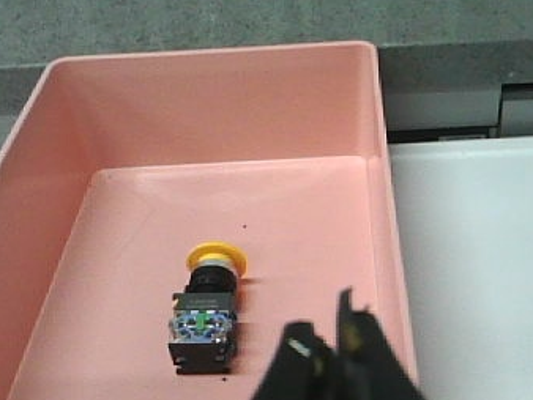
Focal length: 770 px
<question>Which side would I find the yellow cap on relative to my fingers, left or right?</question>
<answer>Left.</answer>
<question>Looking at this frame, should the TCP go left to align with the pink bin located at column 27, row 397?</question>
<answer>Yep.</answer>
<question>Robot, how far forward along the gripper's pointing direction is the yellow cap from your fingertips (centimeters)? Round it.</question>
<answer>Approx. 34 centimetres.</answer>
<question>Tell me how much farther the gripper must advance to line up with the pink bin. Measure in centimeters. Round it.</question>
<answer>Approx. 27 centimetres.</answer>
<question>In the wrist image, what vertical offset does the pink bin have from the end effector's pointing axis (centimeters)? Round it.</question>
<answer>Down by 21 centimetres.</answer>
